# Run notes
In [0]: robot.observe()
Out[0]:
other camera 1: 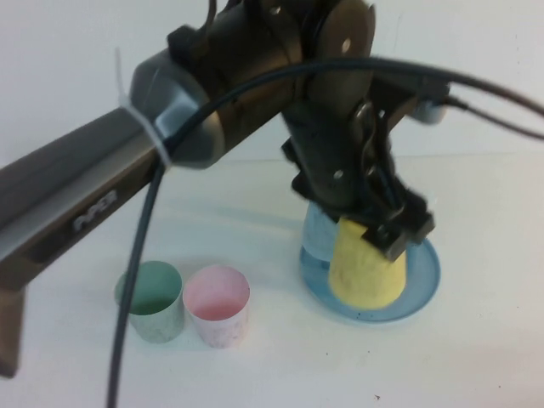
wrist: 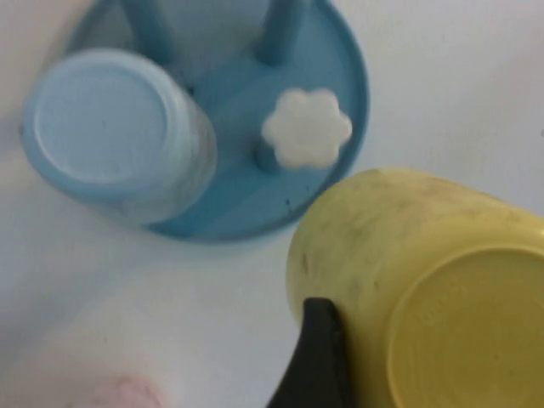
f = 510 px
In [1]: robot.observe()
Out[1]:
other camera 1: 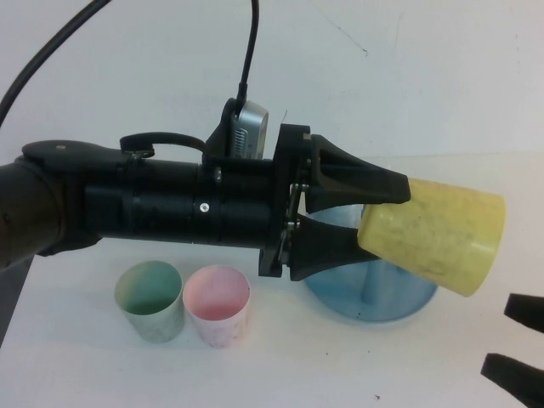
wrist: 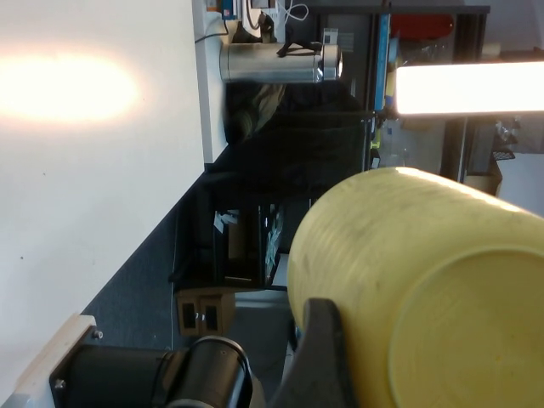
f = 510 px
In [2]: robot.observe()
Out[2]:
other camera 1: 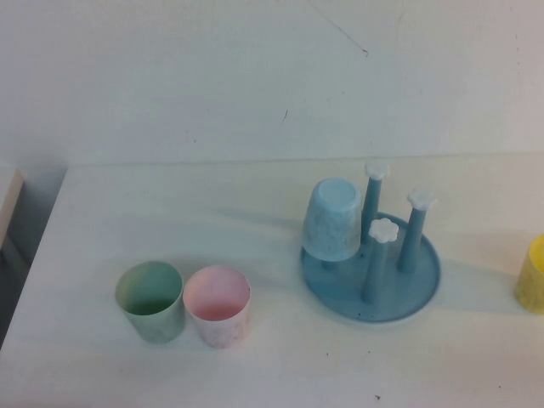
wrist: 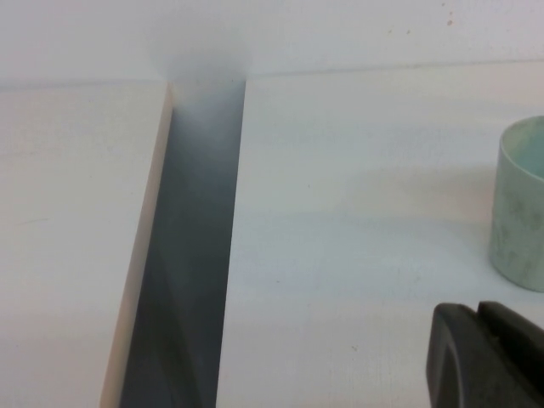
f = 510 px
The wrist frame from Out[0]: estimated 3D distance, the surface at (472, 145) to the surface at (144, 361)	26 centimetres
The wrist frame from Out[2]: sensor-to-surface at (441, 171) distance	43 centimetres
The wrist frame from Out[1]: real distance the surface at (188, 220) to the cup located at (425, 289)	338 centimetres
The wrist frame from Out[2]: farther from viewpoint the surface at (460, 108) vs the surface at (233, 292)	the surface at (460, 108)
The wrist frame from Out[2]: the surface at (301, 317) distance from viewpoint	32 centimetres
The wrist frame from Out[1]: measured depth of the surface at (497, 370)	10 centimetres
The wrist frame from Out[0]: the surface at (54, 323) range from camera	34 centimetres
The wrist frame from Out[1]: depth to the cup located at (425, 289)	10 centimetres
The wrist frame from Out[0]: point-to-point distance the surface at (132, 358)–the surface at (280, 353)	10 centimetres
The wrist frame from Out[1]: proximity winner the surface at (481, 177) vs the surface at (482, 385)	the surface at (482, 385)
